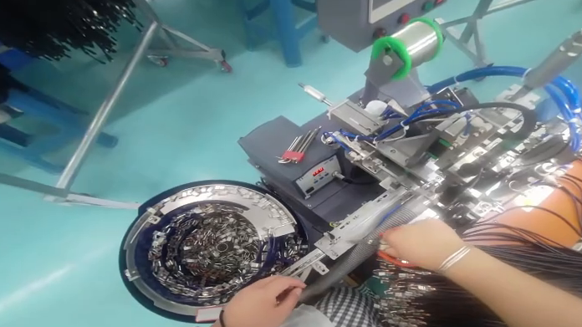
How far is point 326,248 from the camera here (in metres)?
0.407

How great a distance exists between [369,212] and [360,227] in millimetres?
40

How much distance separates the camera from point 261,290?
0.959 ft

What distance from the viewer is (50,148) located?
63.45 inches

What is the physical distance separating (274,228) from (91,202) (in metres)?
1.163

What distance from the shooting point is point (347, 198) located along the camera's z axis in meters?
0.592

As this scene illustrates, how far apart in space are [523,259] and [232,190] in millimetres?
503

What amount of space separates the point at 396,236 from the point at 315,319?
208 millimetres

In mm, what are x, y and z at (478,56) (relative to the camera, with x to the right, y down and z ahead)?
(954, -713, 1399)

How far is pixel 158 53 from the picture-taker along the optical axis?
178.8 cm

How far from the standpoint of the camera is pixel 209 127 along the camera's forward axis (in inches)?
64.48

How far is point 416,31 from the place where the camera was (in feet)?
1.190

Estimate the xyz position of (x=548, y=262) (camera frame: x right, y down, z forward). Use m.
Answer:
(0.403, 0.197, 0.321)

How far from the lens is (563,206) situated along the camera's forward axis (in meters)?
0.389

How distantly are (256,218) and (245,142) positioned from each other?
0.263 m

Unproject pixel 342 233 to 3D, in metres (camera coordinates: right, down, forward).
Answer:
(0.086, 0.155, 0.420)

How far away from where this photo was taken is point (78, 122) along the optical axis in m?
1.660

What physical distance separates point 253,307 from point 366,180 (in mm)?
407
